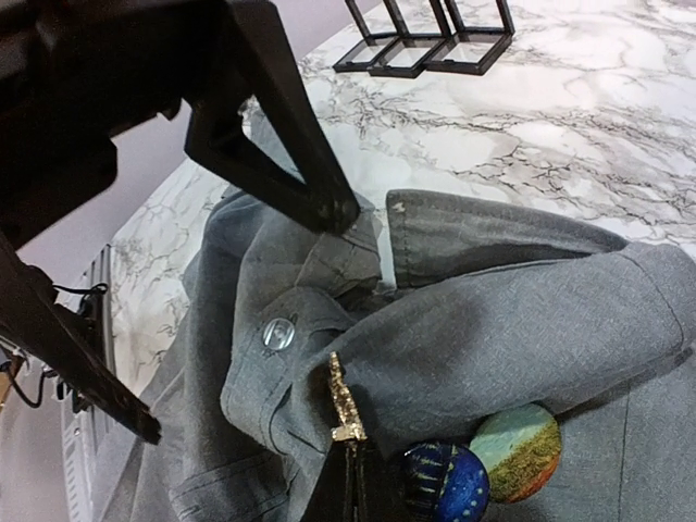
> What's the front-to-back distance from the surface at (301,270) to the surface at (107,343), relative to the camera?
Approx. 200 millimetres.
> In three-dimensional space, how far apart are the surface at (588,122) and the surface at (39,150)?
Approx. 297 millimetres.
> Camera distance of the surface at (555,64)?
Approx. 259 millimetres.
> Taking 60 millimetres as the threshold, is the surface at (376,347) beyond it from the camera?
Yes.
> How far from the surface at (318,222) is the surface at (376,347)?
Approx. 44 millimetres.
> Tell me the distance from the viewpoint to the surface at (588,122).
Approx. 212 millimetres.
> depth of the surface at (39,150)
Approx. 75 millimetres.
